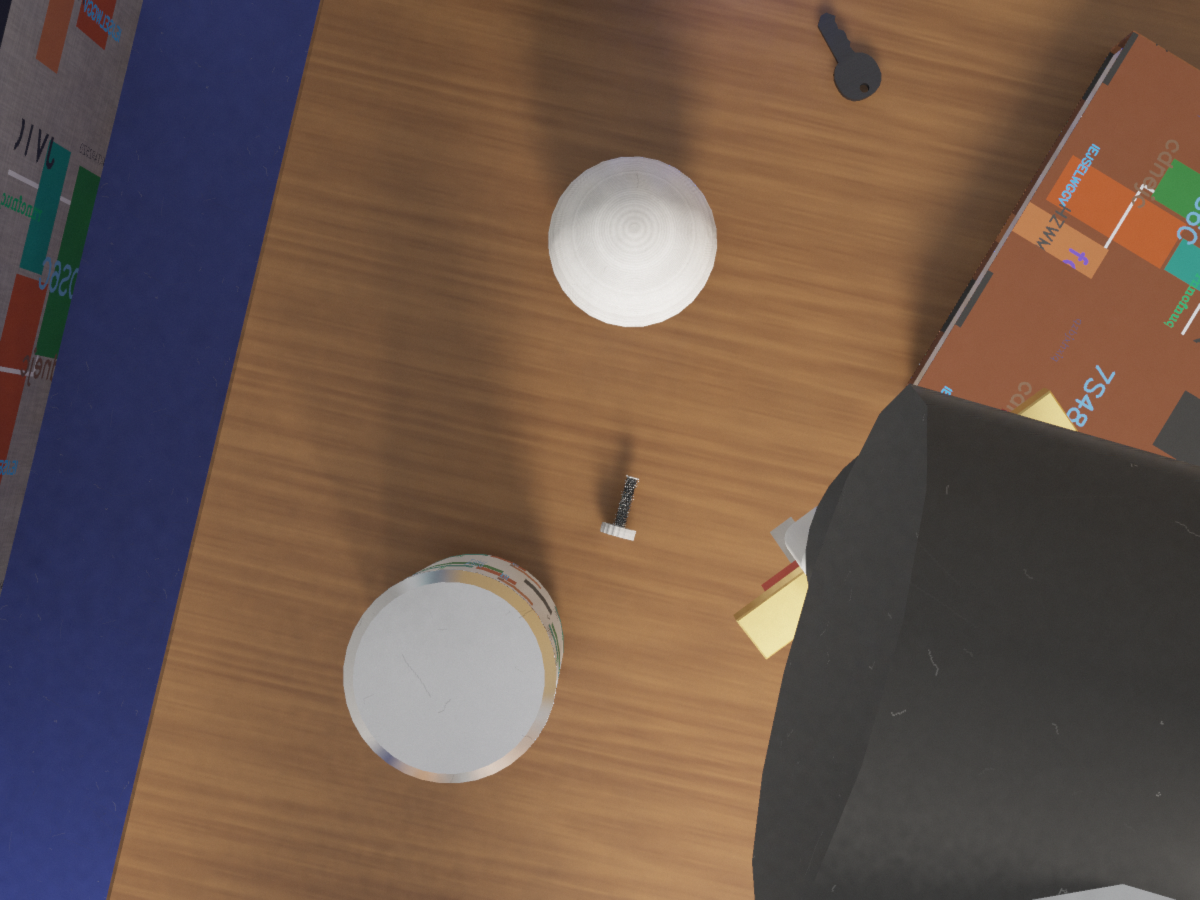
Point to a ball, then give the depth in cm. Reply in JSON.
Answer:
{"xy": [632, 241], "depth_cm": 57.0}

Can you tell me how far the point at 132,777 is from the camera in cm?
135.3

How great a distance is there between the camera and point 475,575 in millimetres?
527

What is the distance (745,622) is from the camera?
0.441 m

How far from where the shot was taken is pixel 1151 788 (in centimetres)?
23.6

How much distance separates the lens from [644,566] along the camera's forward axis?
0.634m

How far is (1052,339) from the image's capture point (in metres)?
0.608

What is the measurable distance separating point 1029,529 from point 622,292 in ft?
1.134

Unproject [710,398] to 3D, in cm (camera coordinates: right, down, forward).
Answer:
(4.6, -2.1, 63.5)

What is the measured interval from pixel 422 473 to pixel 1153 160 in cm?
32.2

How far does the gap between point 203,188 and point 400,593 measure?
927mm

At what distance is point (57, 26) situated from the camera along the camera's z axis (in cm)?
119.5

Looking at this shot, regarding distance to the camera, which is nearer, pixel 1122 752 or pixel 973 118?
pixel 1122 752

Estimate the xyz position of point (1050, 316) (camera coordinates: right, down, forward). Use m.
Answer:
(0.180, -0.053, 0.608)

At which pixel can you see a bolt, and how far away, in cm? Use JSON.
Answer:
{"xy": [622, 513], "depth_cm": 62.5}

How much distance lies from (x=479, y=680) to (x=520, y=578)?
0.067m

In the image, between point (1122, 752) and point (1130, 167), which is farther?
point (1130, 167)

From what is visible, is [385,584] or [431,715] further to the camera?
[385,584]

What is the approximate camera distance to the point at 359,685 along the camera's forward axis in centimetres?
52.4
